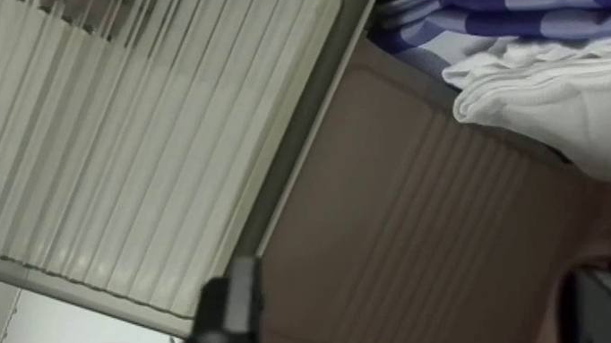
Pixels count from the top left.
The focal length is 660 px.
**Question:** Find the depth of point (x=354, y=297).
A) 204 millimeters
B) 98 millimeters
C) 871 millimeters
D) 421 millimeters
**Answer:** D

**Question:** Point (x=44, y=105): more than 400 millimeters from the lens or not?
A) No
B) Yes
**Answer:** A

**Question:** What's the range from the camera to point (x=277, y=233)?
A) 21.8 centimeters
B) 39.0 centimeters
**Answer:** B

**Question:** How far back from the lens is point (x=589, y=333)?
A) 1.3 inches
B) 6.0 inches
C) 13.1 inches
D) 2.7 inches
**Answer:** B

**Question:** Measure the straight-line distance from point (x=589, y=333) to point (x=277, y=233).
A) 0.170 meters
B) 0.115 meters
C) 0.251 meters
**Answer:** C

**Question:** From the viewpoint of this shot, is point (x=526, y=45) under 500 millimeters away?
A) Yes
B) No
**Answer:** A

